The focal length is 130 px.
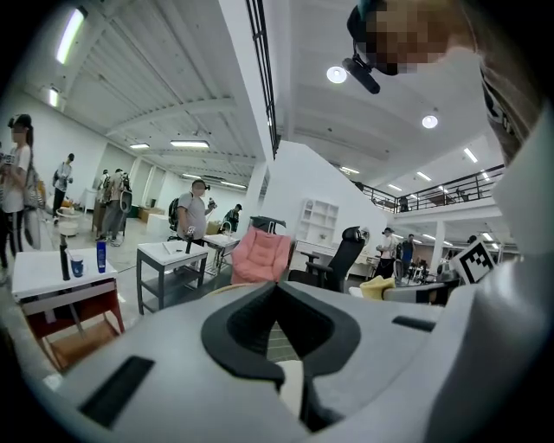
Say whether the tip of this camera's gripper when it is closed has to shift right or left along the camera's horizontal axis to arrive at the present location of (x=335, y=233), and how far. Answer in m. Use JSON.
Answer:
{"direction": "right", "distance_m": 1.699}

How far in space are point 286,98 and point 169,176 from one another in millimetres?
5597

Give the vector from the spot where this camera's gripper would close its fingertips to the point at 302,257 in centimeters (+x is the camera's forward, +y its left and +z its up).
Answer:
(292.5, -65.8, -94.1)

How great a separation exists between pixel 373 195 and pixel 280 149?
4819 mm

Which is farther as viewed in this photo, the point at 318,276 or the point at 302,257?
the point at 302,257

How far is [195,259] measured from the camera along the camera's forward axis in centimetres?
121.2

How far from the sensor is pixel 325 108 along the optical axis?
13.783 feet

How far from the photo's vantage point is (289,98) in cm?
338.7

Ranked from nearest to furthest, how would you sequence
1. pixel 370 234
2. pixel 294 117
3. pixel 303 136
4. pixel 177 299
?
1. pixel 177 299
2. pixel 370 234
3. pixel 294 117
4. pixel 303 136

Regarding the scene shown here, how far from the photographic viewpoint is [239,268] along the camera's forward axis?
1273 millimetres

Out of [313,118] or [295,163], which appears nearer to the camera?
[295,163]

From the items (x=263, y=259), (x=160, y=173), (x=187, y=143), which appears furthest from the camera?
(x=160, y=173)

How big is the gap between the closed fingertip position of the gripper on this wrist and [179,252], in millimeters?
1432

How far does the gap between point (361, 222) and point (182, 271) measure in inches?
170.01

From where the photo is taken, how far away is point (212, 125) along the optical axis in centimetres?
222.9

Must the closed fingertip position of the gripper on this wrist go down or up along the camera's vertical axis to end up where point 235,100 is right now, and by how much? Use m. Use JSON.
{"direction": "up", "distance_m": 1.541}

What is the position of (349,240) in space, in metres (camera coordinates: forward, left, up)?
(1.343, -0.843, -0.277)

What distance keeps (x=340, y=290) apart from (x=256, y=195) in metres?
2.42

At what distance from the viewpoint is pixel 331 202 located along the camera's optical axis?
3577mm

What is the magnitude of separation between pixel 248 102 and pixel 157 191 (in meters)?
5.68

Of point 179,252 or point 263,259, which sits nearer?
point 179,252

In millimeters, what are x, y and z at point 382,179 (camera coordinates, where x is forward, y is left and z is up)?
(6128, -6225, 2170)

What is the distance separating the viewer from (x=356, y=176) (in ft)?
22.90

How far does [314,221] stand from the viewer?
11.514 feet

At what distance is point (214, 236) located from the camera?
2241 millimetres

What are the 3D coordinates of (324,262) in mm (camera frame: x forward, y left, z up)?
(2990, -1212, -1139)

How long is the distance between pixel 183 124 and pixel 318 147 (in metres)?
6.47
